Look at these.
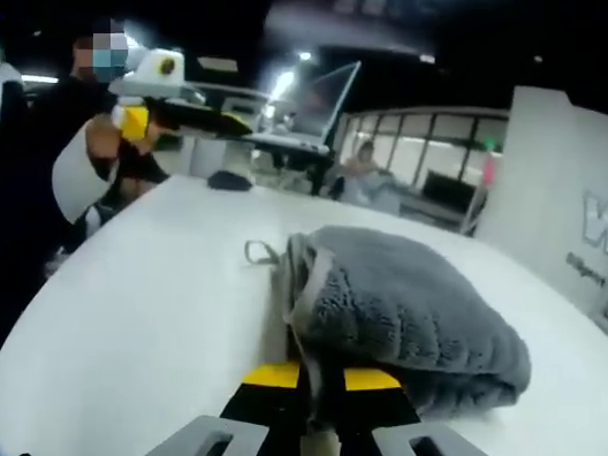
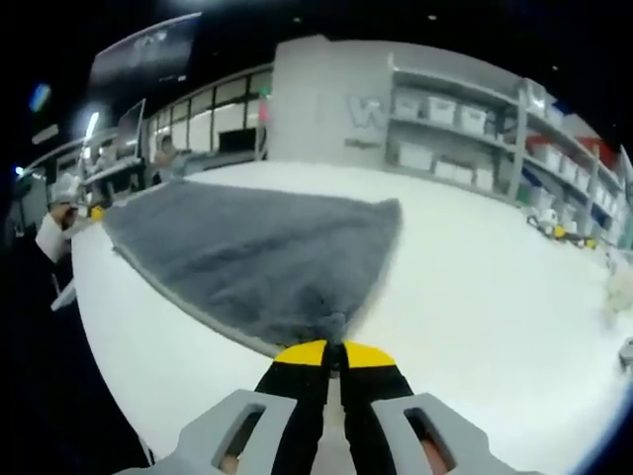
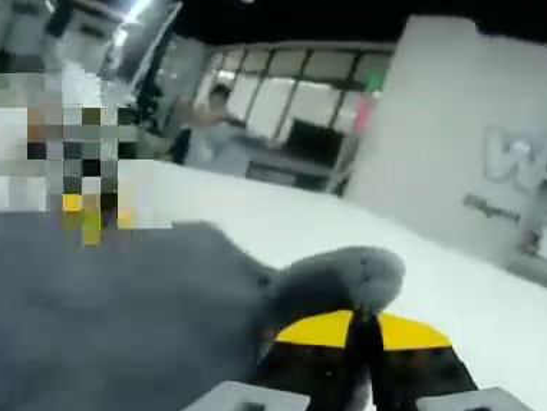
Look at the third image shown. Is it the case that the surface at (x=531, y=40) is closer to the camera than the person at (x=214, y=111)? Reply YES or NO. YES
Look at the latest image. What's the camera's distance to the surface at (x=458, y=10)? Around 2.159 metres
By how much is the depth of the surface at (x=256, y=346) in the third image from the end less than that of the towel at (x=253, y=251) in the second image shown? 0.076 metres
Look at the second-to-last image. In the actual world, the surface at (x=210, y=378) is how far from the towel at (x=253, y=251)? Around 0.144 metres
